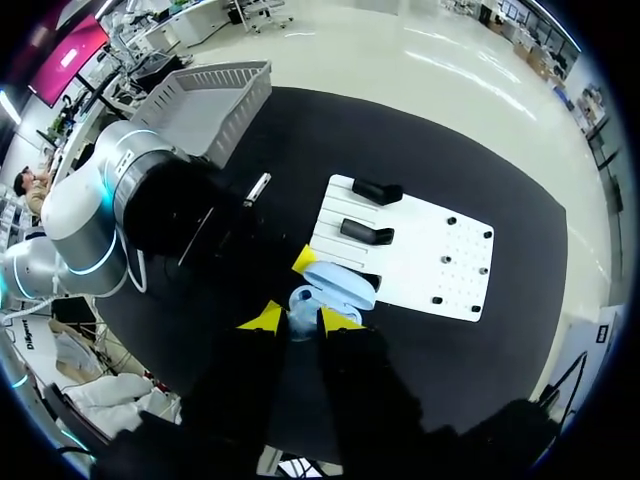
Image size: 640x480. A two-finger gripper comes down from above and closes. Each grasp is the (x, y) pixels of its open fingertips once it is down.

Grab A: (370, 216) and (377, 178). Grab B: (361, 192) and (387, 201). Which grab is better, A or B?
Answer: A

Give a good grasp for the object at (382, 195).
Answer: [[347, 182], [402, 208]]

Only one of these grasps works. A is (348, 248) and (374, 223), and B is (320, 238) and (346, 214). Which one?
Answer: A

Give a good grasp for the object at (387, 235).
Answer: [[360, 250], [368, 221]]

